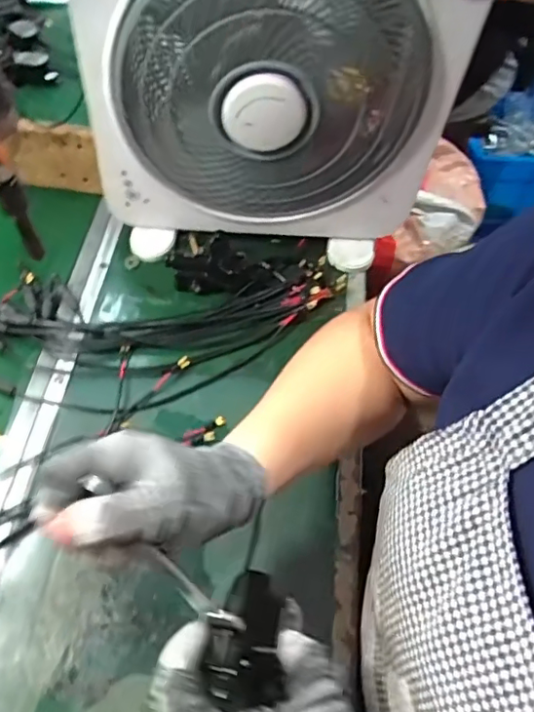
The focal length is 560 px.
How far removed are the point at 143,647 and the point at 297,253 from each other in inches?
16.68

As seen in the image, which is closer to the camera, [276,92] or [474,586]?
[474,586]

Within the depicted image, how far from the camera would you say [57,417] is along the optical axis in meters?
0.512

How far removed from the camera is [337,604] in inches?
17.91

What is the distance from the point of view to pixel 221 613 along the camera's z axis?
12.13 inches

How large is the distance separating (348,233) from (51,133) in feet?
1.160

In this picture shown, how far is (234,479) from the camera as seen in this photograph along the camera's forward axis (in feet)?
1.039

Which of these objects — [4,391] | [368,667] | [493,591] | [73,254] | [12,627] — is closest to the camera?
[493,591]

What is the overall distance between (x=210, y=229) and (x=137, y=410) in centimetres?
22.7

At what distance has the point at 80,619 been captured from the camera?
0.430 m

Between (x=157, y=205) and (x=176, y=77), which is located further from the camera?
(x=157, y=205)

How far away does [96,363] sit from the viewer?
548 millimetres

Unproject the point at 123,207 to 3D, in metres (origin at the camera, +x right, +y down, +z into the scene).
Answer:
(-0.161, -0.165, 0.608)

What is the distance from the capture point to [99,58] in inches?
18.19

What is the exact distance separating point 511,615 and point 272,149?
41.4 centimetres

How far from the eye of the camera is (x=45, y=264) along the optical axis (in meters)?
0.691

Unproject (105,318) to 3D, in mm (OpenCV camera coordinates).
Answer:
(-175, -41, 591)

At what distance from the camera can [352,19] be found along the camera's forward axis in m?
0.436

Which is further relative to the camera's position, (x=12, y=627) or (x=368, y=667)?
(x=12, y=627)

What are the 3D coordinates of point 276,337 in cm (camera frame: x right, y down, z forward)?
(0.7, -1.9, 58.3)

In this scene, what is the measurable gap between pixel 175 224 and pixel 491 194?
1215 millimetres

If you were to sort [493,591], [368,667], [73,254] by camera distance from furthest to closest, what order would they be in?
[73,254]
[368,667]
[493,591]
